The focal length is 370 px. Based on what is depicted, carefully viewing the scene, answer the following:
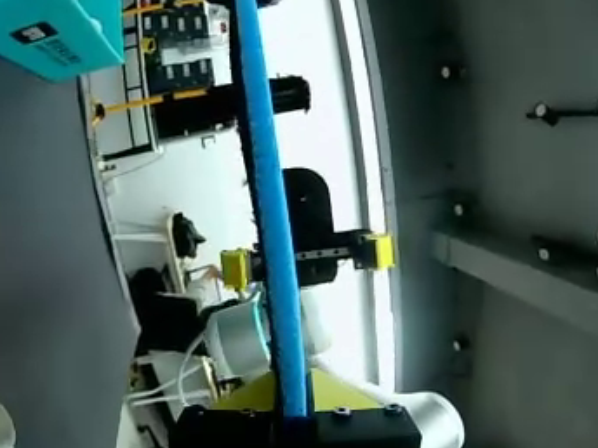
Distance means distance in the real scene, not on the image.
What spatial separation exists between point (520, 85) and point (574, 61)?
0.56 meters

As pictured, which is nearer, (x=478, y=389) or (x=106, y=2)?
(x=106, y=2)

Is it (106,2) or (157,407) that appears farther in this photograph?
(157,407)

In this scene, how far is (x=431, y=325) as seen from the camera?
360.0cm

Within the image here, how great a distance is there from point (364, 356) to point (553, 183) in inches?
108.92

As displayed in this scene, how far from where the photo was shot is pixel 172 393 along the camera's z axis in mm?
3229

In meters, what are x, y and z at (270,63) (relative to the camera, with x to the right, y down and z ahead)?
(-0.257, -1.453, 3.091)

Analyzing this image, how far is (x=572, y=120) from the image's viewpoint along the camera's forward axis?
180.6 centimetres

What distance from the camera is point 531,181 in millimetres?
2327

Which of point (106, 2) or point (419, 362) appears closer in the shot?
point (106, 2)

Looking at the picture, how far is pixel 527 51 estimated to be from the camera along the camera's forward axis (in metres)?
2.02

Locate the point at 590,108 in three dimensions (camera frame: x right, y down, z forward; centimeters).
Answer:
(177.9, -71.8, 164.0)

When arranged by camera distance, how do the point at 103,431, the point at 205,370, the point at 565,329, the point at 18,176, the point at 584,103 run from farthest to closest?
the point at 205,370
the point at 565,329
the point at 584,103
the point at 103,431
the point at 18,176

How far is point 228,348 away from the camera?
478 mm

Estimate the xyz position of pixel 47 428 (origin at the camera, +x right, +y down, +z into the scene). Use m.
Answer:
(-0.323, 0.261, 0.335)

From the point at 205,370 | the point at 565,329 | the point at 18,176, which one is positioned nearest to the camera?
the point at 18,176

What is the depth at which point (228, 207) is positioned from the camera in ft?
10.47

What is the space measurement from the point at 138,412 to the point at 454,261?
3.13 meters

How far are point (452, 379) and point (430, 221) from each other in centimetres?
194.3

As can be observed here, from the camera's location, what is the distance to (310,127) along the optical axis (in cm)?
330.5

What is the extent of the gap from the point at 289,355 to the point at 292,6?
3645 mm

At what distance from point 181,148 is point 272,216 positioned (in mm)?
3120

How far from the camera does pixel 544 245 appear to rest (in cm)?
218.2
